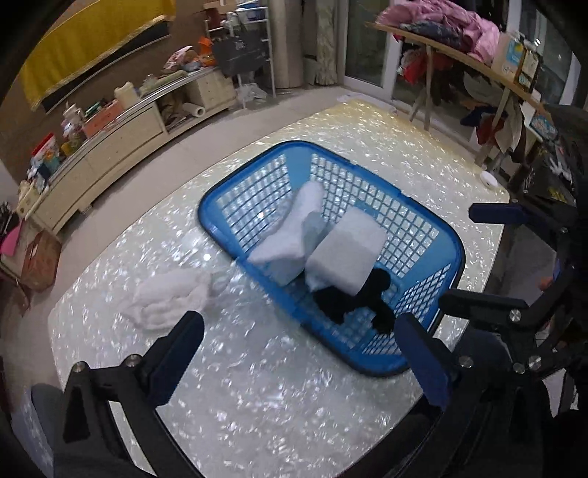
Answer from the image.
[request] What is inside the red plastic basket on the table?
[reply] The basket is blue; it holds white and black items.
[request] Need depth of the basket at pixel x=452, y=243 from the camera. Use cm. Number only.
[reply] 20.2
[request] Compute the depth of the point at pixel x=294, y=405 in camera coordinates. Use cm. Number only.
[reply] 23.9
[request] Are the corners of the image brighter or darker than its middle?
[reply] The corners are darker than the middle.
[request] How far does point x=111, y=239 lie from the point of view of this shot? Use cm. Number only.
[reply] 92.0
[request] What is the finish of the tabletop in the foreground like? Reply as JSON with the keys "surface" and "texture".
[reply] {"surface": "tabletop", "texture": "shiny and speckled"}
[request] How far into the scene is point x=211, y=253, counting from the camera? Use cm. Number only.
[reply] 35.7
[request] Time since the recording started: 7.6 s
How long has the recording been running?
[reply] 7.6 s
